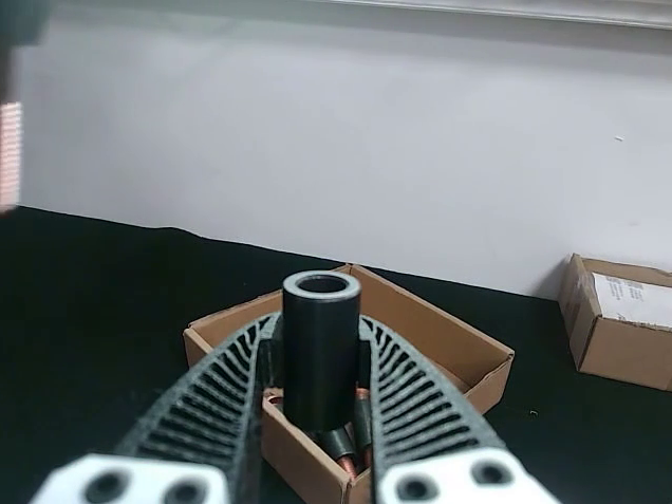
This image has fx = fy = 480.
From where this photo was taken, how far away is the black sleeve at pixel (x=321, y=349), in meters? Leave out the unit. 0.115
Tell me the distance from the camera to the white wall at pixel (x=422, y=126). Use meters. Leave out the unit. 0.432
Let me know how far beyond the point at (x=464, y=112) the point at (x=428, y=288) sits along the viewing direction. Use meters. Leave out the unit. 0.063
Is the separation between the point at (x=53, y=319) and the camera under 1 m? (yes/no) yes
